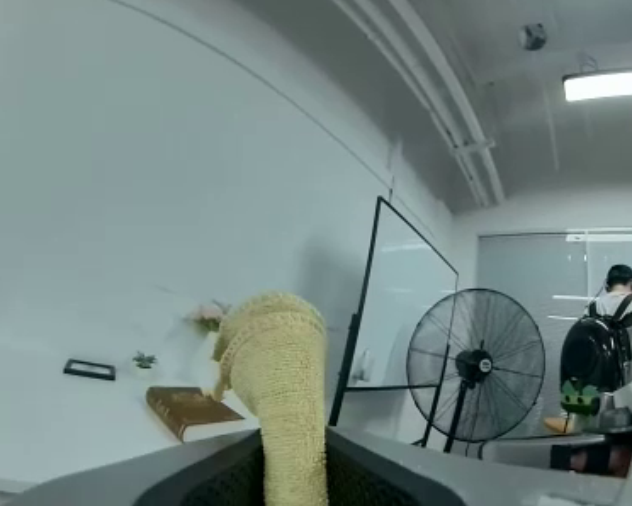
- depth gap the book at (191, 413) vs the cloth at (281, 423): 37.9 centimetres.
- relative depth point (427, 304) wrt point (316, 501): 149.2 centimetres.
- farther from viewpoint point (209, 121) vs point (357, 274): Point (357, 274).
